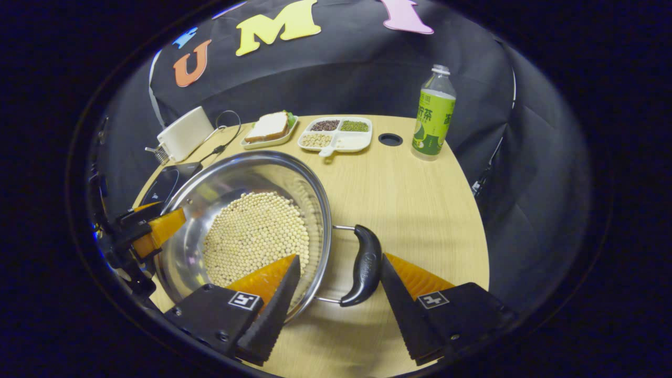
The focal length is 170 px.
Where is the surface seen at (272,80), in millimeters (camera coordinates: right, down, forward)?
(-246, -484, 468)

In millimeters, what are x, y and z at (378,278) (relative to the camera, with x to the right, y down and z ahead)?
(33, 77, 117)

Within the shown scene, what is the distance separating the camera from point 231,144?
0.433m

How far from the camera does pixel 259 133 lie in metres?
0.371

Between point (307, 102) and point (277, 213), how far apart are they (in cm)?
52.0

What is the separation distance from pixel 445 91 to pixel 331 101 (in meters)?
0.451

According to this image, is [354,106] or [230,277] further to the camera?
[354,106]

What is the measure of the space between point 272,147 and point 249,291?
38.1cm

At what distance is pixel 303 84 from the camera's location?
482 mm

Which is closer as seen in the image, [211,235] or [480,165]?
[211,235]

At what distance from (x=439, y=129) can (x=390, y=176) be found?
130 millimetres

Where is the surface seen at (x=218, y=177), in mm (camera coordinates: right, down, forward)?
(-198, -31, 230)

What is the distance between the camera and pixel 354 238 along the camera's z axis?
0.683ft

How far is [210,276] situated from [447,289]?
0.282 metres

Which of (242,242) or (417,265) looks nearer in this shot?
(417,265)

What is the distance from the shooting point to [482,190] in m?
0.678

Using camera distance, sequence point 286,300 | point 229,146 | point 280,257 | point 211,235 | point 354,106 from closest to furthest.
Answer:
point 286,300 < point 280,257 < point 211,235 < point 229,146 < point 354,106

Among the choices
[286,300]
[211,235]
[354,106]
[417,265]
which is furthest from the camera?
[354,106]

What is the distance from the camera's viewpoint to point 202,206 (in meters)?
0.223

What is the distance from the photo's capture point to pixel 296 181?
0.685 ft

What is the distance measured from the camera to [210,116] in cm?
58.9

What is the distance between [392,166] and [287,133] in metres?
0.271

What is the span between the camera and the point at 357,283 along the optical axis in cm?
11.3
